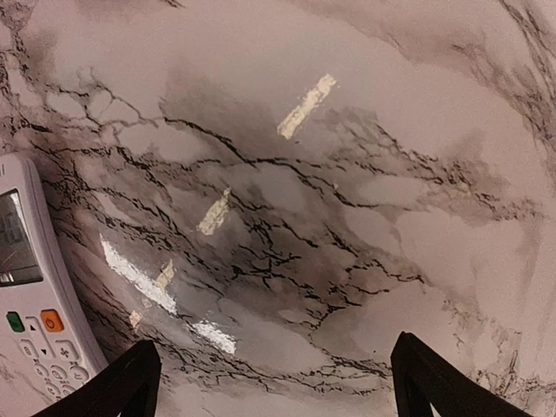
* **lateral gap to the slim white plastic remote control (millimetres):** 93 left
